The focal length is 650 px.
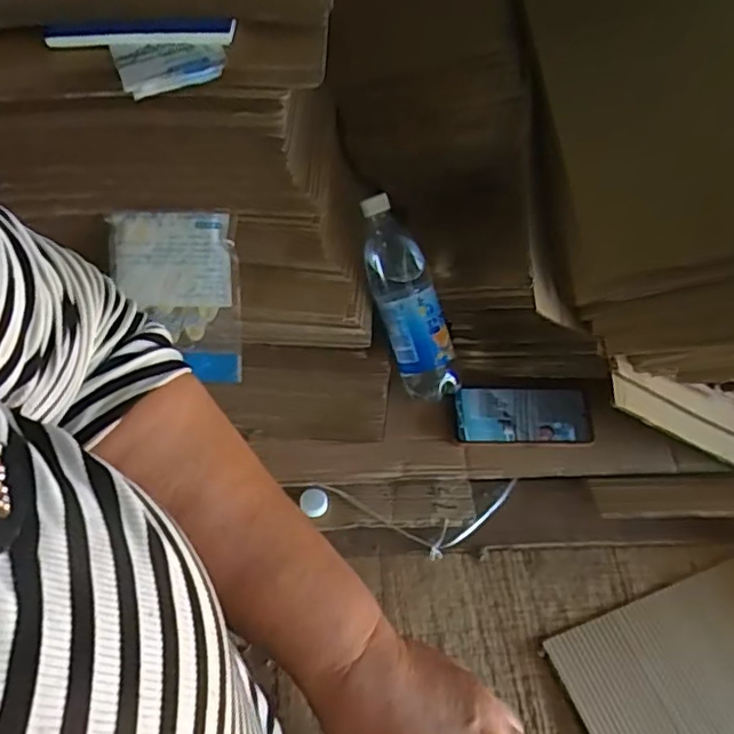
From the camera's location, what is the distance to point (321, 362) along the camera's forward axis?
0.731 metres

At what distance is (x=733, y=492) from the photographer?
77.5 centimetres

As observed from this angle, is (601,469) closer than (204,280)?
No

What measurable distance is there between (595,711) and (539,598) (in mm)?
116

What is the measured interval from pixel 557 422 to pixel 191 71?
52.6cm

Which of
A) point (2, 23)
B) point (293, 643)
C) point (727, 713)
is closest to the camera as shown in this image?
point (293, 643)

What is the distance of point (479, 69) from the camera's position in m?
0.732

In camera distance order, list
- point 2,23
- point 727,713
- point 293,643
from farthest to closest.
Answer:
point 727,713 > point 2,23 > point 293,643

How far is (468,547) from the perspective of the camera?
0.719 metres

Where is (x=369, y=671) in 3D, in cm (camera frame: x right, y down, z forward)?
(0.1, 13.9, 29.5)

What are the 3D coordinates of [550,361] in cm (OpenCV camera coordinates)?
(21.7, -0.6, 76.6)

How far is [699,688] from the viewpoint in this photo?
2.178 ft

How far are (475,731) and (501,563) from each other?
43.9cm

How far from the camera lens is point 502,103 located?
2.318 feet

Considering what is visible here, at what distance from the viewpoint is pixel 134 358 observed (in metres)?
0.316

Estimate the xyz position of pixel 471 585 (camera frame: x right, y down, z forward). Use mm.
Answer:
(113, 236, 700)

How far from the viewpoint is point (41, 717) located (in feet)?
0.470

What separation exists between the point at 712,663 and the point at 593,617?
12.8 cm

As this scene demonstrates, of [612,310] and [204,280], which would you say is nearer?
[612,310]

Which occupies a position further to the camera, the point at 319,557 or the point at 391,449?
the point at 391,449

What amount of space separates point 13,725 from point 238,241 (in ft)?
1.898

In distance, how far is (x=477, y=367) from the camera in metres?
0.784
